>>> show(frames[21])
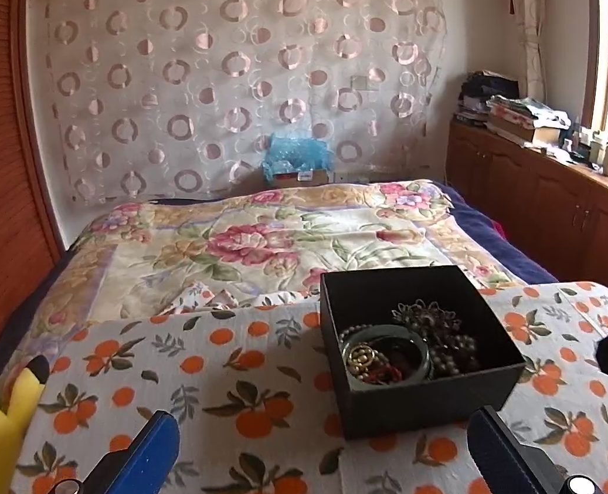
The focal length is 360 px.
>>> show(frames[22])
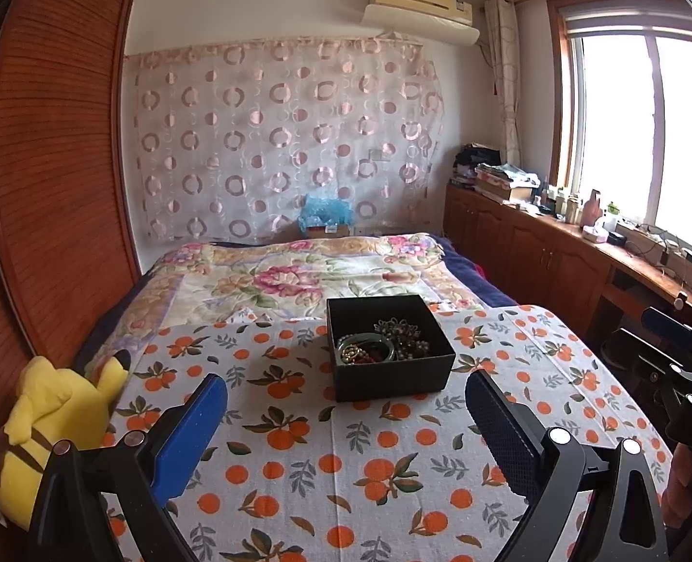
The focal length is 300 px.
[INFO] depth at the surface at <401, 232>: 2.322 metres
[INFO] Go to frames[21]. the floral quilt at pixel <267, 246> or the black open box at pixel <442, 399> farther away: The floral quilt
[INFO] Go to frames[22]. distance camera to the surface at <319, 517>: 0.187 metres
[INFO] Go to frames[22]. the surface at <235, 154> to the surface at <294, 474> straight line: 2.053 metres
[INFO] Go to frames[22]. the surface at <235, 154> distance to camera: 1.833 metres
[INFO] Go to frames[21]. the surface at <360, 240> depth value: 1.095 metres
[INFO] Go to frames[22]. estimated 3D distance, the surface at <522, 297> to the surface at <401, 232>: 1.096 metres
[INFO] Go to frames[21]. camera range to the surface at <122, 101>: 1.717 metres
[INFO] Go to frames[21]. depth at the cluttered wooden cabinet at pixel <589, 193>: 1.134 metres
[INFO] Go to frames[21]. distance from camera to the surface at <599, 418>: 0.205 metres
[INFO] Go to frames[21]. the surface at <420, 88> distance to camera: 1.955 metres
